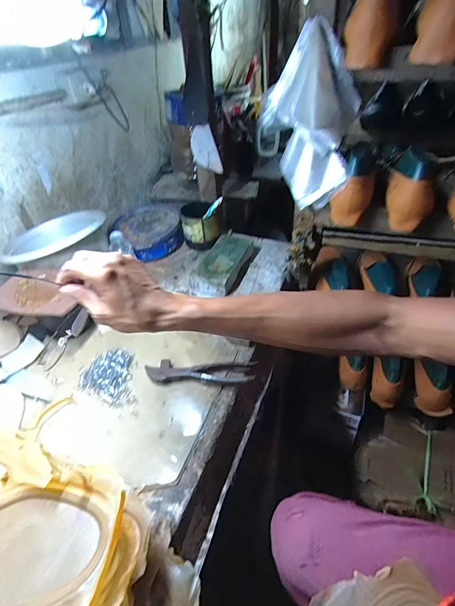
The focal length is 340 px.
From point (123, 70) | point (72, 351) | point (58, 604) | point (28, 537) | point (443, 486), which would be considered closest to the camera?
point (58, 604)

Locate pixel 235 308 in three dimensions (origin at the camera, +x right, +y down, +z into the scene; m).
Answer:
(0.010, 0.007, 0.398)

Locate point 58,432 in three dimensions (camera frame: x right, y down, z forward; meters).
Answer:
(-0.263, 0.203, 0.527)

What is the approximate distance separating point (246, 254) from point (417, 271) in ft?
1.316

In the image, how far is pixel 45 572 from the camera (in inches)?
10.79

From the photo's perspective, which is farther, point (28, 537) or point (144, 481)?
point (144, 481)

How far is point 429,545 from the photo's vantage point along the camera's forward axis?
1.337ft

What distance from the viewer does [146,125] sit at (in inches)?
45.90

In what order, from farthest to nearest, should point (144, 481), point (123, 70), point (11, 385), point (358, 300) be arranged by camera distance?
1. point (123, 70)
2. point (11, 385)
3. point (144, 481)
4. point (358, 300)

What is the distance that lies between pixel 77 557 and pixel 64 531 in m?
0.028

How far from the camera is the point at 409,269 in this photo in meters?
0.828

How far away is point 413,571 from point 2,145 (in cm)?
103.5

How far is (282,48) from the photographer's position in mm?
1203

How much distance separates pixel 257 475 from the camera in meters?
1.070

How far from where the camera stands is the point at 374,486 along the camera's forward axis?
0.854 meters

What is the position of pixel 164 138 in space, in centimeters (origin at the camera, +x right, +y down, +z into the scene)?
(-23.7, -61.5, 126.6)

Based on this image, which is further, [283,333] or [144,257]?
[144,257]

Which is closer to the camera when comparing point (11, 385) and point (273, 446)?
point (11, 385)

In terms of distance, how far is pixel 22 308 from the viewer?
60.4 centimetres

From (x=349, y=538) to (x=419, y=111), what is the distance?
86.6cm

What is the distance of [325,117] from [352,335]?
37.5 centimetres

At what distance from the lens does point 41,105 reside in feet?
2.610

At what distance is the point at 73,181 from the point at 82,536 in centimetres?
91.5
